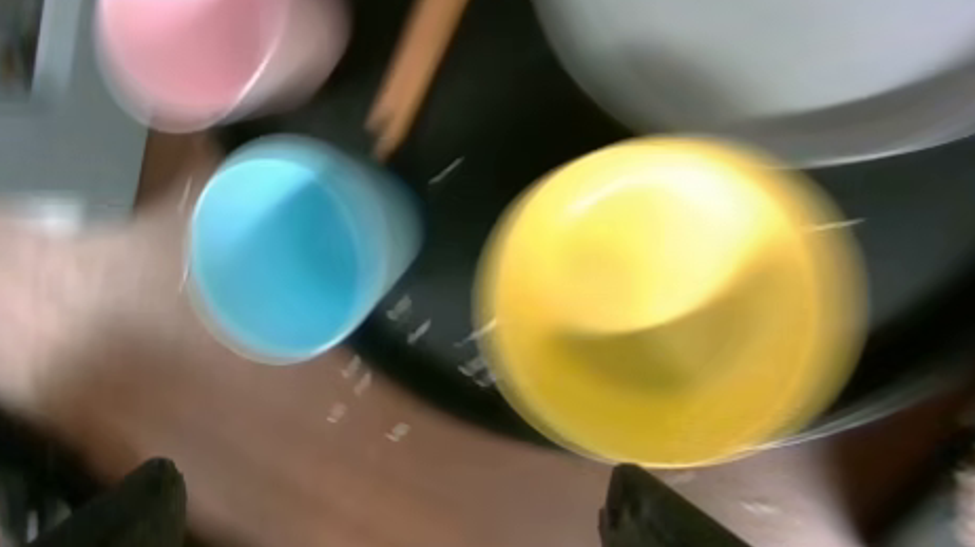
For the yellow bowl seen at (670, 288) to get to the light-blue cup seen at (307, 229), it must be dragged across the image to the left.
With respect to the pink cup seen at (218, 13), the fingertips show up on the right side of the frame.
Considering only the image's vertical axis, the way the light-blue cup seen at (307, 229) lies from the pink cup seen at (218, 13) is down.
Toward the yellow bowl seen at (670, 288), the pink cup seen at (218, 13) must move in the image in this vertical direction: down.
